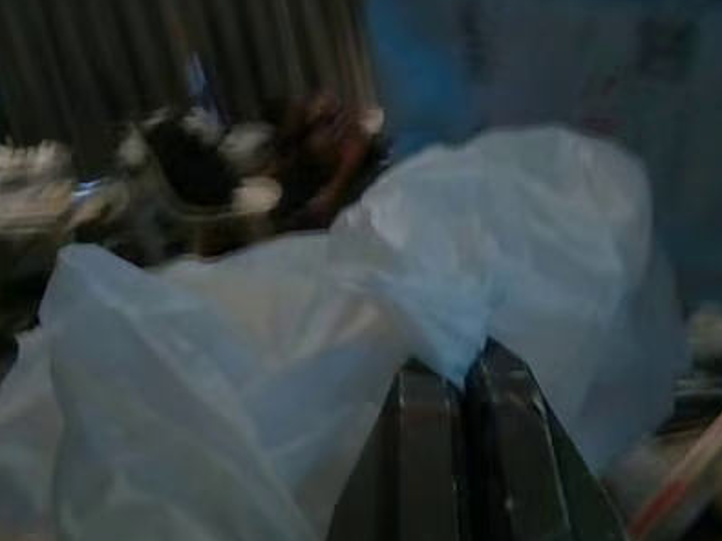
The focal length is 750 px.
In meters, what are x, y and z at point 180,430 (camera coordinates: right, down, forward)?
(-0.023, 0.020, 0.095)

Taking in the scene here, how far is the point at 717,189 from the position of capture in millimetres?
262

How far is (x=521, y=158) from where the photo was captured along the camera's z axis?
0.446ft

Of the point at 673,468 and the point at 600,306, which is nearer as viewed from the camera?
the point at 600,306

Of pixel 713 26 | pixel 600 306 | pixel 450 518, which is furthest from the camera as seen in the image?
pixel 713 26

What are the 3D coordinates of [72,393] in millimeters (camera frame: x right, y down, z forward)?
(-40, 17, 104)

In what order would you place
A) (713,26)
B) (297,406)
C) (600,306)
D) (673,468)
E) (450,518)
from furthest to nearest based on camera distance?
(673,468), (713,26), (600,306), (297,406), (450,518)

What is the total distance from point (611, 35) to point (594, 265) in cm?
16.7

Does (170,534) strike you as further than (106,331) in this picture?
No

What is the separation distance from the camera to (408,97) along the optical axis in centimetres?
31.5

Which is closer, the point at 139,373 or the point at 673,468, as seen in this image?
the point at 139,373

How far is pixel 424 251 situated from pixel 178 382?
3.9cm

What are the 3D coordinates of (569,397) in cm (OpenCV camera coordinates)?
(3.6, 2.2, 12.5)

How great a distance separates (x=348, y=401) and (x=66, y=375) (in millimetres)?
40

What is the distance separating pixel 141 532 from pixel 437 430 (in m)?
0.036

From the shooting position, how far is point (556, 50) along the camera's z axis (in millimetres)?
276

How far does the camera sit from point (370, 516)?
72mm

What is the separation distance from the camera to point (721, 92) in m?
0.253

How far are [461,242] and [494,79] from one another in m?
0.201

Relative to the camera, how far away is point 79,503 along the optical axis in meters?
0.092

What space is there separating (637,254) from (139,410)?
9.0 centimetres

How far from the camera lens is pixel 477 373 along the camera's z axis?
0.294 ft

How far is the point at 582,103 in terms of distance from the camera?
10.97 inches
